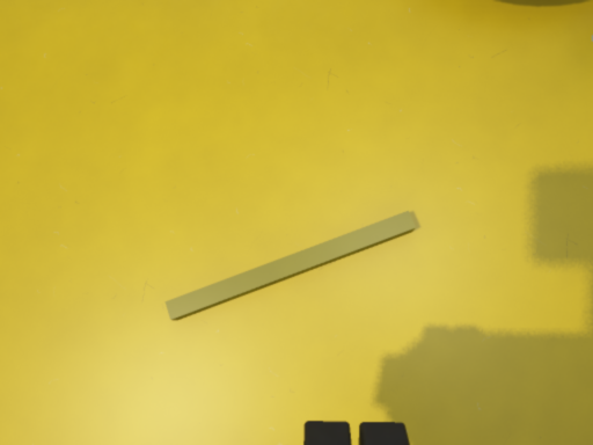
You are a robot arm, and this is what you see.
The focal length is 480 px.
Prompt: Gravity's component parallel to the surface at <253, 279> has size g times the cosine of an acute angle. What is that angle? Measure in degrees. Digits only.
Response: 89

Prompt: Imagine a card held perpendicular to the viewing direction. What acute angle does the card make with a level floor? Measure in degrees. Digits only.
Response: 14

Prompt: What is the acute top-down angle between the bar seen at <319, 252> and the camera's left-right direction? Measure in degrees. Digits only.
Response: 20

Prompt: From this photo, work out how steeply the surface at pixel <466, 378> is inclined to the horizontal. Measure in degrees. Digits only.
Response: 0

